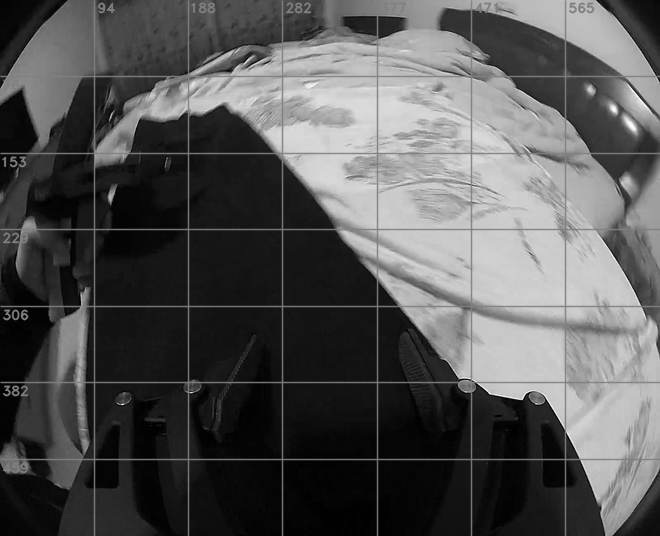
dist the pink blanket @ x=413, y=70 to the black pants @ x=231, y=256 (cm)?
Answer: 92.2
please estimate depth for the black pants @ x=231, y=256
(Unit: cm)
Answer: 16.7
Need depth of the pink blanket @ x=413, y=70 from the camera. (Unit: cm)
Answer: 65.0
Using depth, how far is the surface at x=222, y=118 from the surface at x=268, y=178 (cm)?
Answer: 14.9
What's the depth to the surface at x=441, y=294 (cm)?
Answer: 15.6
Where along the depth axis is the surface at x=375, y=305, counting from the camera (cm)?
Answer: 14.7
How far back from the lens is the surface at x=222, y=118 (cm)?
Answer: 25.7
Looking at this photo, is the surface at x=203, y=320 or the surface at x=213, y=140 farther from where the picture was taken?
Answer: surface at x=213, y=140
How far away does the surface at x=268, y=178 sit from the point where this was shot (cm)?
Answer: 20.6
